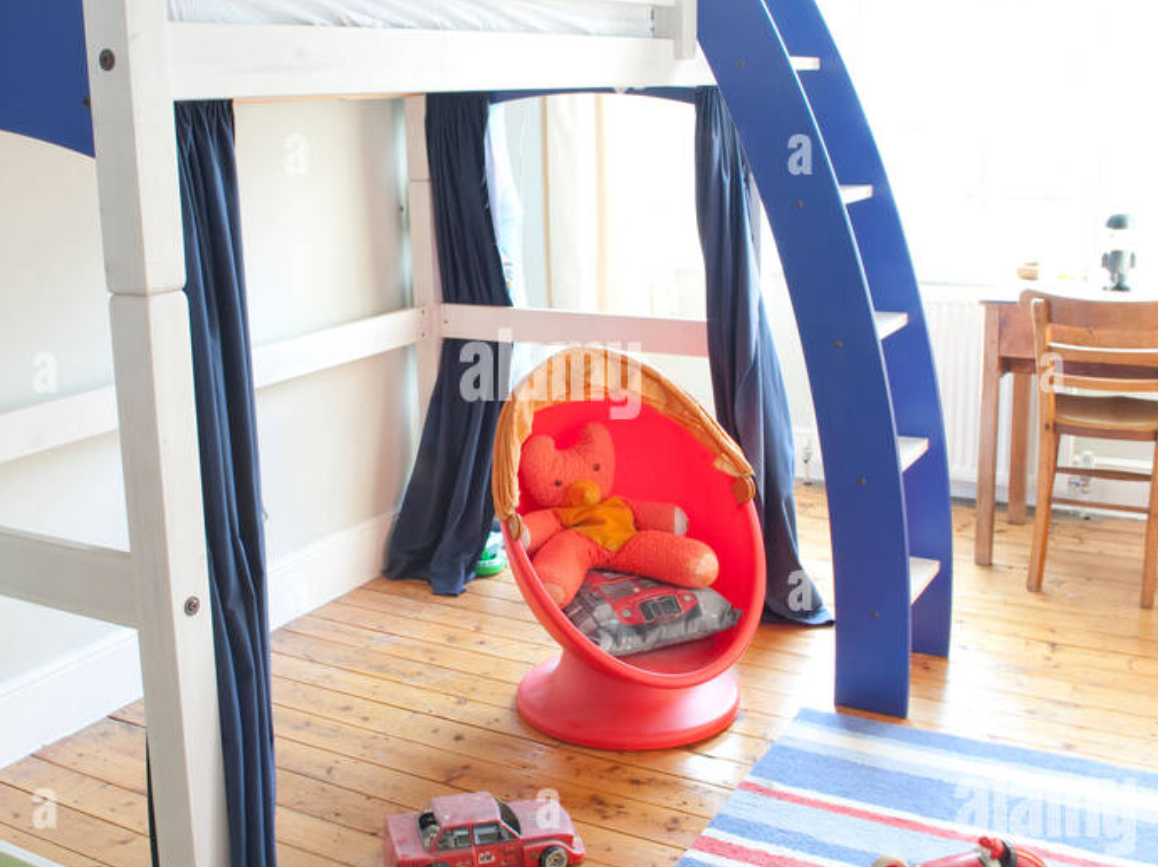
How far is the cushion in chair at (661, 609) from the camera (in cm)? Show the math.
Opposite edges: (574, 599), (733, 626)
Physical span ≈ 35.2 cm
Span in pixels = √((733 - 574)² + (626 - 599)²) = 161 px
Focal length ≈ 1390 px
Distance = focal length · physical span / span in pixels = 1390 · 35.2 / 161 = 303.9 cm
